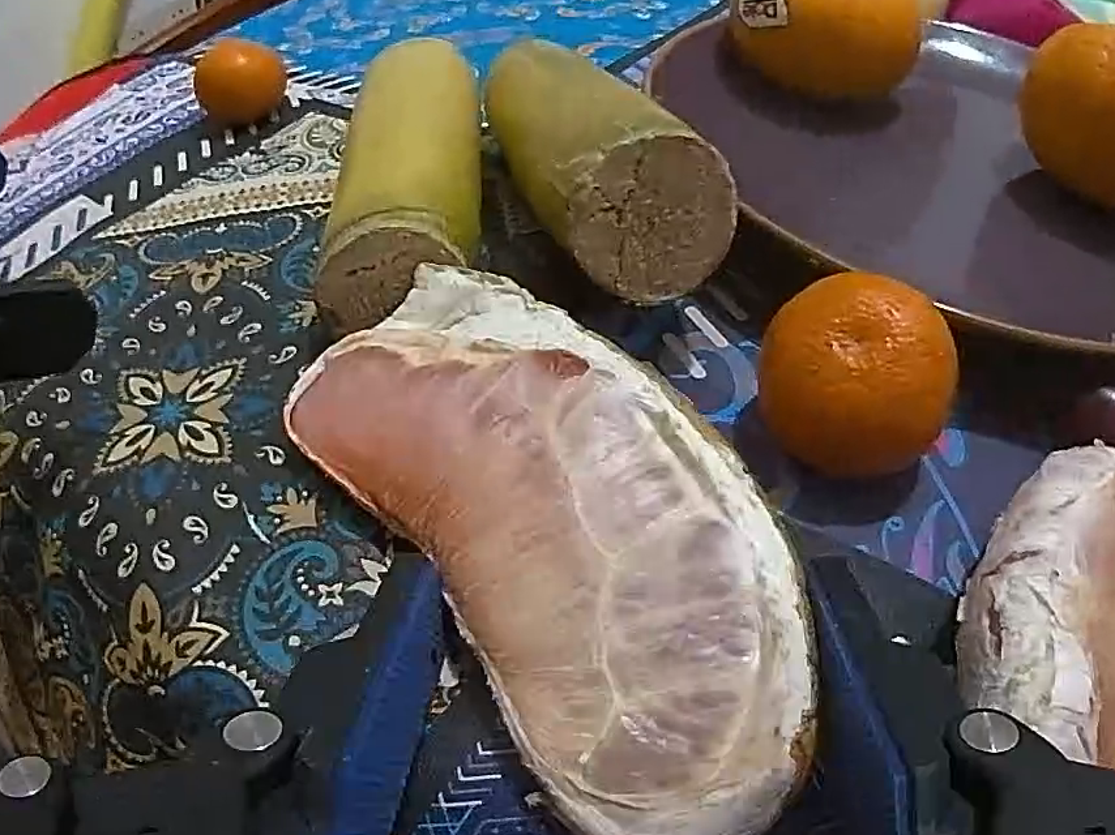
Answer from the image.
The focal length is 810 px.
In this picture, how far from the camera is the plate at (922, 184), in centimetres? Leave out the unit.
21.6
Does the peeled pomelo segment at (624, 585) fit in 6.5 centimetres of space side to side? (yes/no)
yes
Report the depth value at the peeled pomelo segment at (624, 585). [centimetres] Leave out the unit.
10.8
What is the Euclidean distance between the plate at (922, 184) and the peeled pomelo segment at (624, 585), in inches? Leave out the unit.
6.4
